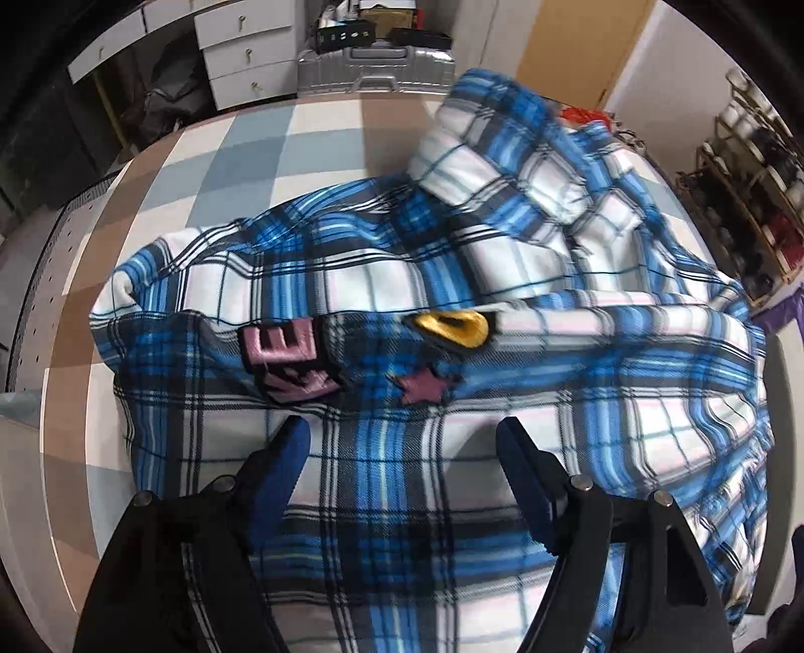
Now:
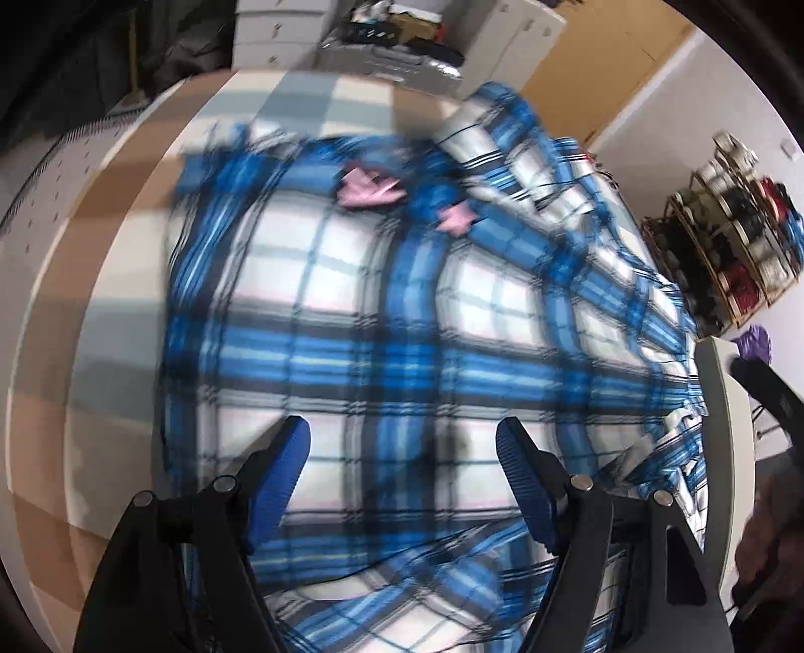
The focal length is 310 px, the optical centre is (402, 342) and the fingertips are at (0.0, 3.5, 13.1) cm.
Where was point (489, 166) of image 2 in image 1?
[494, 201]
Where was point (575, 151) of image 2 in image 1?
[607, 140]
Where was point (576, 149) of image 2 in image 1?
[607, 137]
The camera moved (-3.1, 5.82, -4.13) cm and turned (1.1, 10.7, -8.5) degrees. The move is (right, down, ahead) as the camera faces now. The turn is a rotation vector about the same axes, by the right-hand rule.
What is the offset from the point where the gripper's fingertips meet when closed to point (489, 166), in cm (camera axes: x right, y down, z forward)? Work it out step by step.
Match in image 1: (494, 201)
Lens distortion: too large to triangulate
Estimated depth ~ 16.5 cm
Right of the camera ~ 5.4 cm
Down from the camera ~ -11.0 cm
Offset = (right, down, depth) - fingertips = (5.4, -11.0, 16.5) - (0.0, 3.5, 13.1) = (5.4, -14.5, 3.4) cm
Would closing now pinch that exact spot? no
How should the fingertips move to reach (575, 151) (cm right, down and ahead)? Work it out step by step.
Match in image 1: (607, 140)
Lens distortion: too large to triangulate
Estimated depth ~ 17.9 cm
Right of the camera ~ 13.5 cm
Down from the camera ~ -14.9 cm
Offset = (right, down, depth) - fingertips = (13.5, -14.9, 17.9) - (0.0, 3.5, 13.1) = (13.5, -18.4, 4.8) cm
Would closing now pinch that exact spot? no
